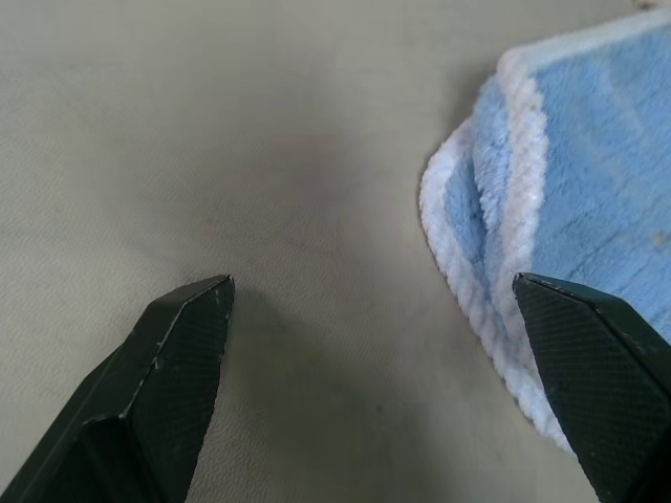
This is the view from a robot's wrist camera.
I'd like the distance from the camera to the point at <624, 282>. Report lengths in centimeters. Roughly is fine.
13 cm.
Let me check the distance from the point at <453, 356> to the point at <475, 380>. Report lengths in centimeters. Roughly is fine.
1 cm.
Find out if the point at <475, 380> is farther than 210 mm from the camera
No.
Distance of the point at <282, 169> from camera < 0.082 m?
No.
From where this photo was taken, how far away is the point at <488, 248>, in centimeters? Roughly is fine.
12 cm.
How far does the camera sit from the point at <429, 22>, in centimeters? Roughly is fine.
17 cm.
